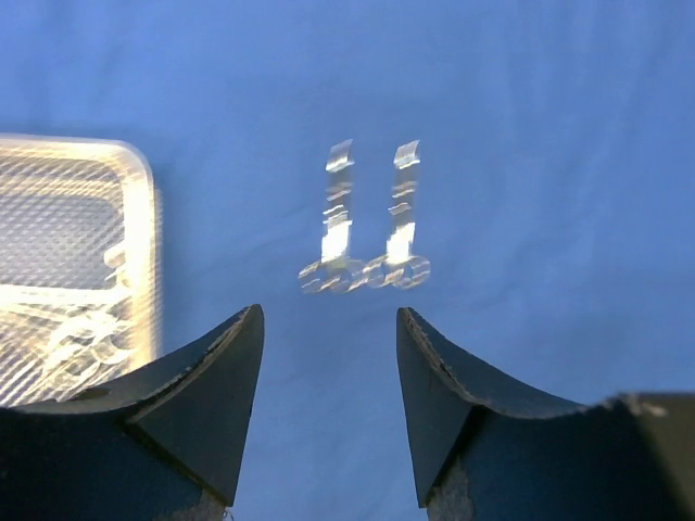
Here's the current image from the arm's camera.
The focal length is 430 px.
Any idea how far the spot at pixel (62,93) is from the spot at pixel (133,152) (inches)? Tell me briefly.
distance from the spot at pixel (62,93) to the spot at pixel (133,152) is roughly 4.5 inches
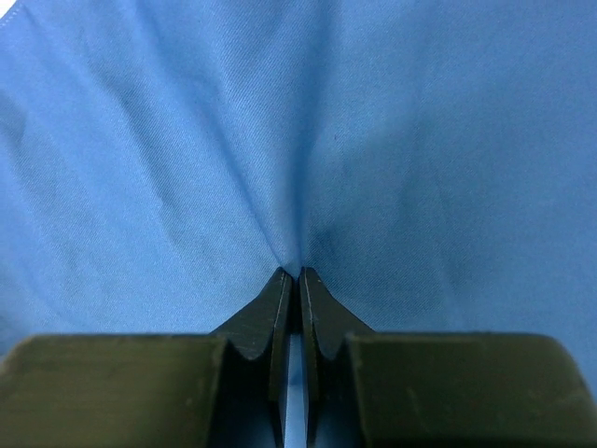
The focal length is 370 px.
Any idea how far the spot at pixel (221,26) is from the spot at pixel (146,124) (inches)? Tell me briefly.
distance from the spot at pixel (221,26) to the spot at pixel (146,124) is roughly 1.9 inches
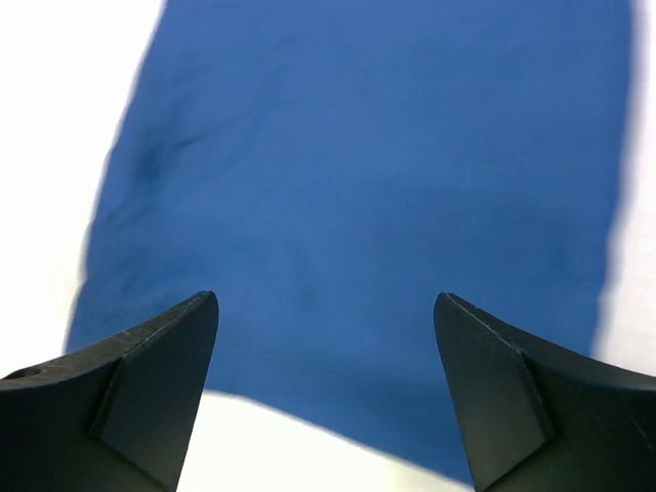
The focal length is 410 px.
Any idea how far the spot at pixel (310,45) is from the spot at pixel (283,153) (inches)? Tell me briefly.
distance from the spot at pixel (310,45) to the spot at pixel (283,153) is roughly 3.6 inches
